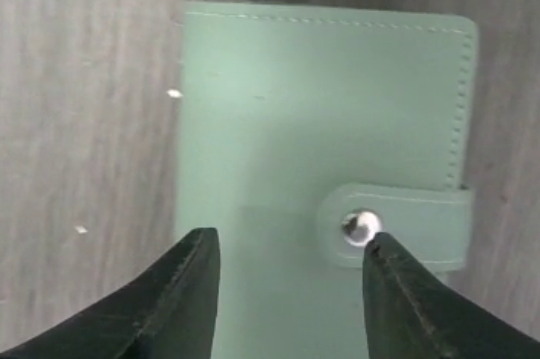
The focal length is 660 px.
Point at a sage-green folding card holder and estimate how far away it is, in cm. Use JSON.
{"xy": [328, 92], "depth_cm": 16.1}
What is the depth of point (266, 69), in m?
0.161
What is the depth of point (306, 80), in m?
0.160
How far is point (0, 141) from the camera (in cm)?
18.7
